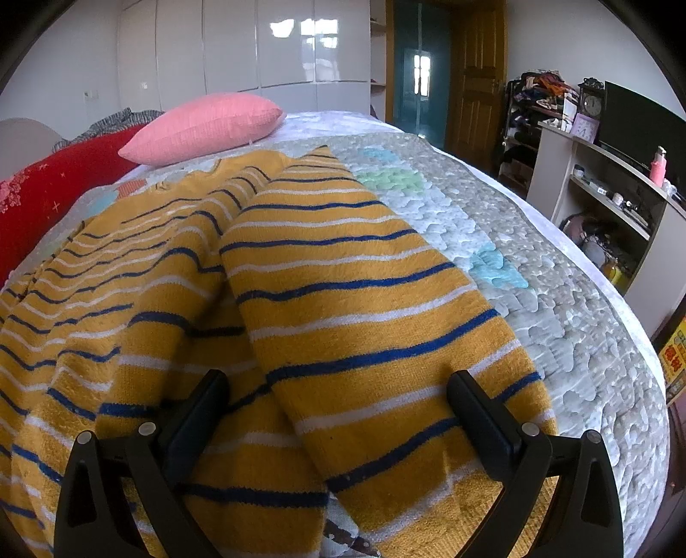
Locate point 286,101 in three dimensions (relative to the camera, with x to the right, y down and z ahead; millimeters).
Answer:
(-375, -1369, 1516)

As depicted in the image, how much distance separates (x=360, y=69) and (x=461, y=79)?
116.3cm

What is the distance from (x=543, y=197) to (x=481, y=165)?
102.7 centimetres

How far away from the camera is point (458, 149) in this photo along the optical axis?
7.312ft

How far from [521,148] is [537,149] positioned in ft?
0.581

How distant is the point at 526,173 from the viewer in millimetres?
1451

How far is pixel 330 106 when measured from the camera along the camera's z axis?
1.629 meters

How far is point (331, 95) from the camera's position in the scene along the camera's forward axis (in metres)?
1.568

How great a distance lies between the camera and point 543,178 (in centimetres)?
109.8

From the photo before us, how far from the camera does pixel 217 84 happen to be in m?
1.275

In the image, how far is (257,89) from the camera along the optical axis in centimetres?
139.8

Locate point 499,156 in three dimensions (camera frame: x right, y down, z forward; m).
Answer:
(1.332, -1.115, 1.677)

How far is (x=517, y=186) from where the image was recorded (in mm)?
1596

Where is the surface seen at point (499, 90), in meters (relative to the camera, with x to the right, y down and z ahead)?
(1.323, -1.645, 1.382)

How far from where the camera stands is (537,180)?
1147 millimetres
